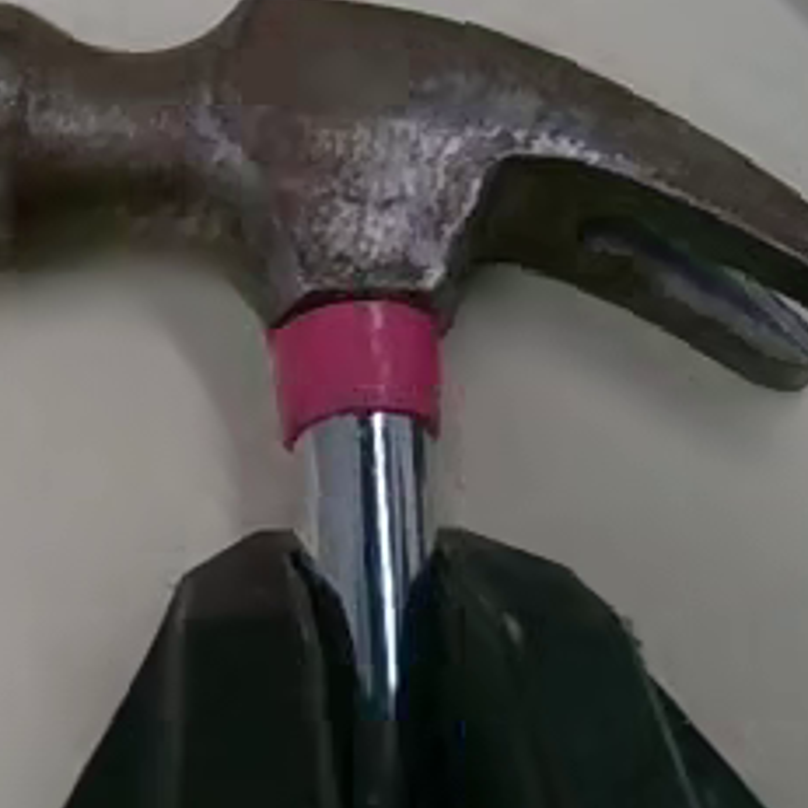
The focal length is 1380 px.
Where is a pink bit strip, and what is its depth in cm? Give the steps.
Pixel: (355, 355)
Opposite edges: (278, 379), (438, 359)
Size in pixels = sqrt((438 - 278)^2 + (379 - 359)^2) = 161 px
Real size: about 1.2 cm
Depth = focal length * real size / size in pixels = 1380 * 1.2 / 161 = 10.3 cm
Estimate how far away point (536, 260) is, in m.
0.11
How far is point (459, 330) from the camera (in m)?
0.11
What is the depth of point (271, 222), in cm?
10.1
